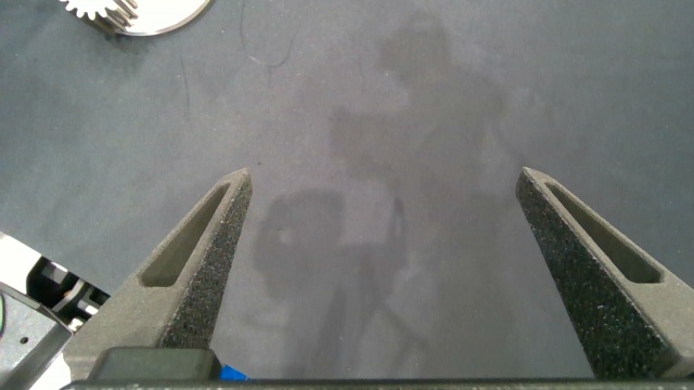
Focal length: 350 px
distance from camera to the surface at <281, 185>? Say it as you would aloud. thirty centimetres
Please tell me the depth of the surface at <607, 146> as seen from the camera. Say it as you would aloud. thirty-three centimetres
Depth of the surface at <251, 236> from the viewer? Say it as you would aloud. thirty centimetres
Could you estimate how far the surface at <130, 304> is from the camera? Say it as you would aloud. seven centimetres
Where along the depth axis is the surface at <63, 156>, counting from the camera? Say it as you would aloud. twenty-eight centimetres
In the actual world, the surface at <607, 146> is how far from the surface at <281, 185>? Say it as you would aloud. thirty centimetres
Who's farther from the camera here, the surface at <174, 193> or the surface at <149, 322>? the surface at <174, 193>
